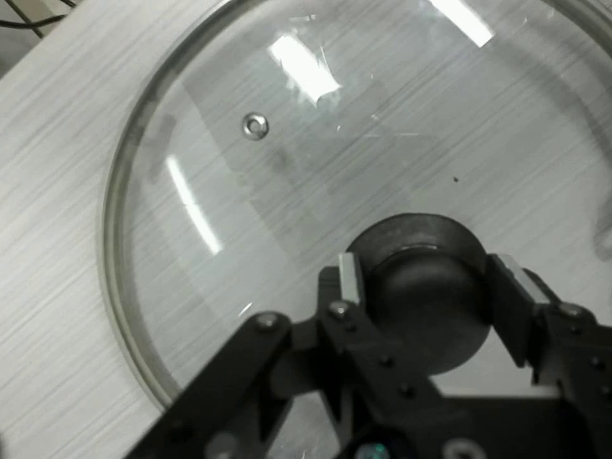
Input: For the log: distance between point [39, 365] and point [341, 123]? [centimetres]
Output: About 19.0 centimetres.
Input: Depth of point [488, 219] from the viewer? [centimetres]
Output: About 22.1 centimetres.
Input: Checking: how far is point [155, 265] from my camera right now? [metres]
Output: About 0.227 metres.
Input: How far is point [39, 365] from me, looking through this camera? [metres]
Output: About 0.242 metres.
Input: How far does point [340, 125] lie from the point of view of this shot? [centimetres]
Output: About 20.8 centimetres.
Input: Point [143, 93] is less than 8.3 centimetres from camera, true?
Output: No.
